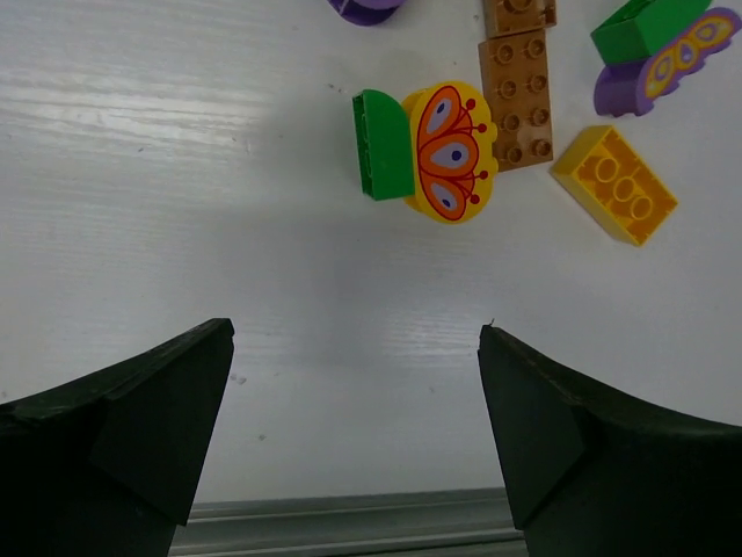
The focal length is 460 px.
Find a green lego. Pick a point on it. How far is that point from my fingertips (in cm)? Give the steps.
Where the fingertips would meet: at (352, 333), depth ≈ 14.9 cm
Green lego: at (383, 124), depth ≈ 19.6 cm
Ahead = object depth − fingertip depth = 19.6 − 14.9 = 4.7 cm
Right of the fingertips ≈ 1.1 cm
Down from the fingertips ≈ -8.5 cm
Total distance = √(ahead² + right² + down²) = √(4.7² + 1.1² + (-8.5)²) = 9.8 cm
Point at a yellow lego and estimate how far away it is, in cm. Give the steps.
Location: (601, 171)
Edges: (574, 142), (656, 227)
Apparent size = √((656 − 574)² + (227 − 142)²) = 118 px
Actual size ≈ 6.6 cm
Depth = focal length × actual size ÷ apparent size = 460 × 6.6 ÷ 118 = 25.7 cm
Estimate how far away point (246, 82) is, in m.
0.208
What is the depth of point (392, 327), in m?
0.258
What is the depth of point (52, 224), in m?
0.210
